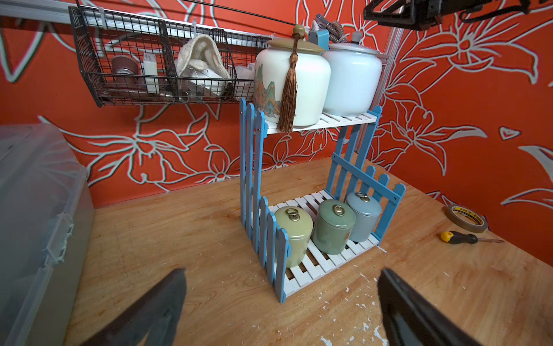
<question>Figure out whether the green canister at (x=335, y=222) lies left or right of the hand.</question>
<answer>Right.</answer>
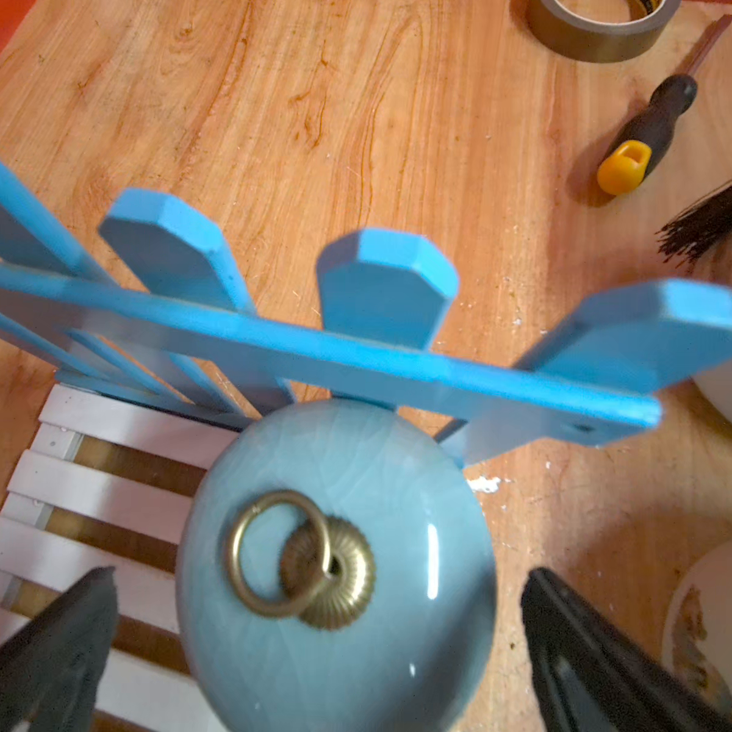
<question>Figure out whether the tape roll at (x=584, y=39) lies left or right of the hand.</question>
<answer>Right.</answer>
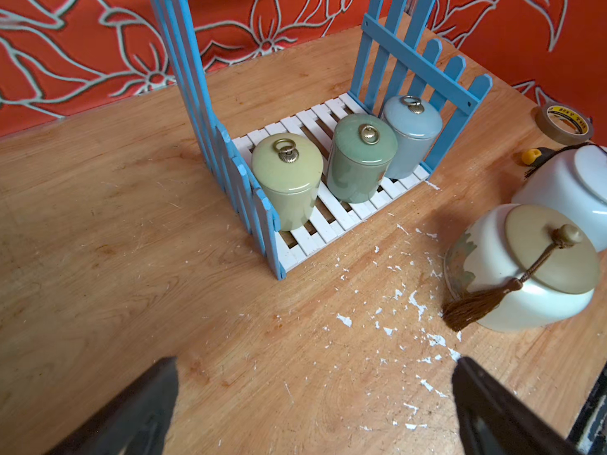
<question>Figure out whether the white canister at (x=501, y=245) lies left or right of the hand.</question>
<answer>Right.</answer>
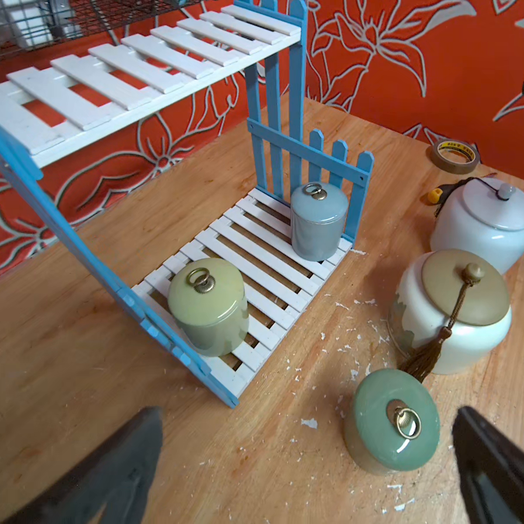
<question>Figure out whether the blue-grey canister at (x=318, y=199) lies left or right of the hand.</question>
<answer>Right.</answer>
